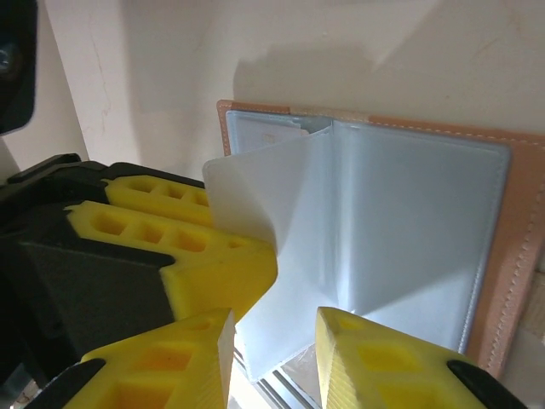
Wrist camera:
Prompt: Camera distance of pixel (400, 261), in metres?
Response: Maybe 0.124 m.

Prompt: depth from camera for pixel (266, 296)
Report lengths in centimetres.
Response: I'd say 13.1 cm.

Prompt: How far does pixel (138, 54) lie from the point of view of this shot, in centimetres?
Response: 27.7 cm or so.

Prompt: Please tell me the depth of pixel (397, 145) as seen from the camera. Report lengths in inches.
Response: It's roughly 4.4 in from the lens.

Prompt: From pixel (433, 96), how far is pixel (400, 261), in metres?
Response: I'd say 0.058 m.

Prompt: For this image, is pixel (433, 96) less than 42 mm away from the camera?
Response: No

